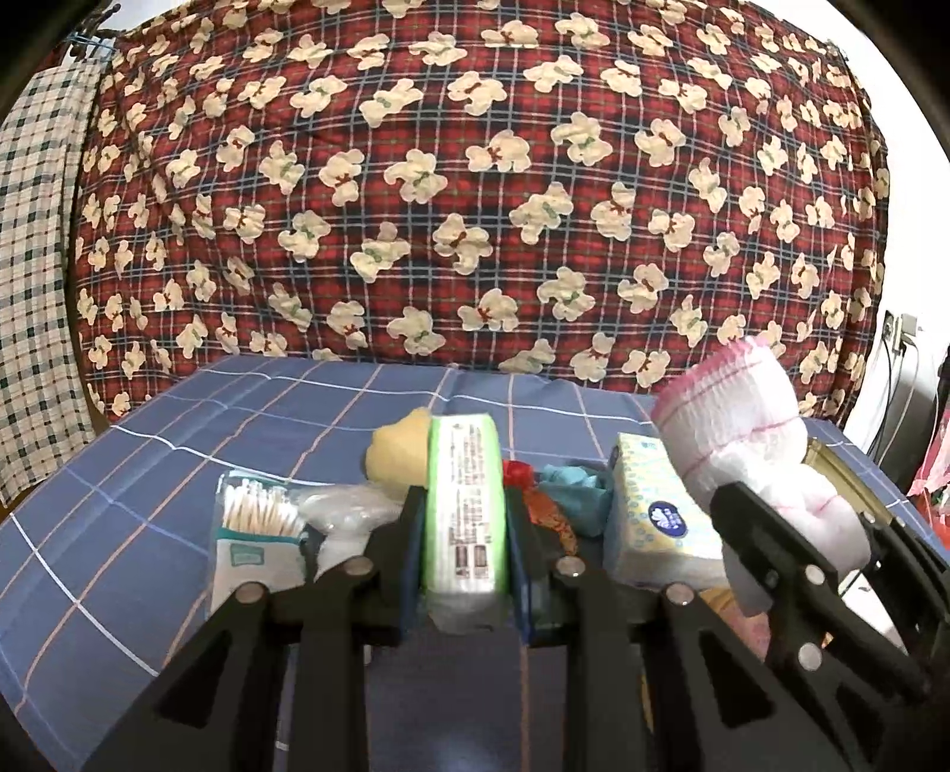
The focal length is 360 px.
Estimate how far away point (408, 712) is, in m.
0.12
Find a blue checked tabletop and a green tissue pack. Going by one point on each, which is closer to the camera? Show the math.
Blue checked tabletop: pixel (250, 416), depth ~ 33.6 cm
Green tissue pack: pixel (465, 505), depth ~ 10.4 cm
Depths: 10.4 < 33.6
Answer: green tissue pack
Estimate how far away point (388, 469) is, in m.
0.24
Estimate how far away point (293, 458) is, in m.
0.28
